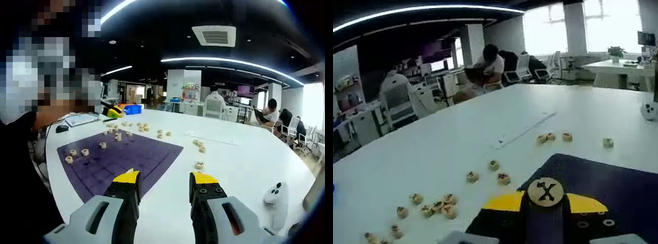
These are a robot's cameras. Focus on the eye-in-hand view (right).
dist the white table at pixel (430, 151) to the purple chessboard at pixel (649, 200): 54 centimetres
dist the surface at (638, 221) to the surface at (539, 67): 415 centimetres
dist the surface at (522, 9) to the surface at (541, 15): 69 centimetres
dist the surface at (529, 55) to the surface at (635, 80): 247 centimetres
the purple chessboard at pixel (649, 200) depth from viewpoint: 16 centimetres
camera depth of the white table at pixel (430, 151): 49 centimetres
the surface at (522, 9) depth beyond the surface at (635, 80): 210 centimetres
